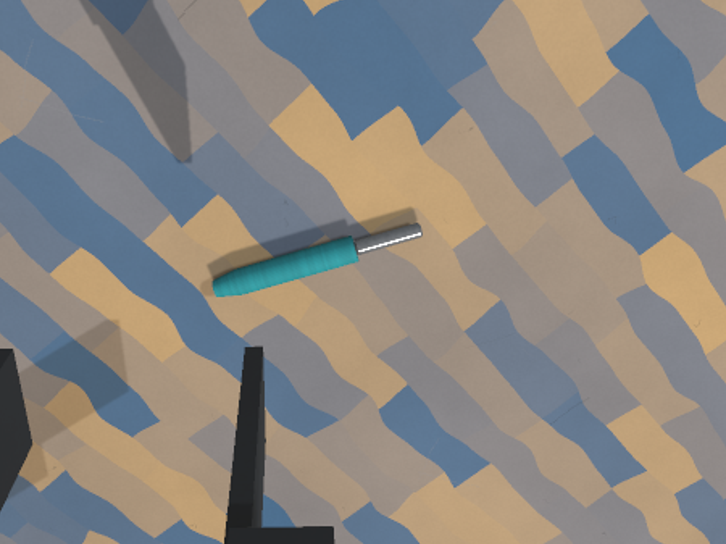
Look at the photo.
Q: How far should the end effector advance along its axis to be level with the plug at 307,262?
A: Along the gripper's pointing direction, the plug at 307,262 lies ahead of the fingertips by 5.0 cm.
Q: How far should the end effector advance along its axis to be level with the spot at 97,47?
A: Along the gripper's pointing direction, the spot at 97,47 lies ahead of the fingertips by 5.7 cm.
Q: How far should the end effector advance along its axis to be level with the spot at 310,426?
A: Along the gripper's pointing direction, the spot at 310,426 lies ahead of the fingertips by 5.6 cm.
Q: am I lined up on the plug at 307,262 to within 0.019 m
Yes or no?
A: no
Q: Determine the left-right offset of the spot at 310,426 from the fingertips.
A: Relative to the jaws, the side-to-side position of the spot at 310,426 is 3.6 cm to the right.
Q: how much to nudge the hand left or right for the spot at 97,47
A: The lateral move that lines the hand up with the spot at 97,47 is 1.4 cm to the left.
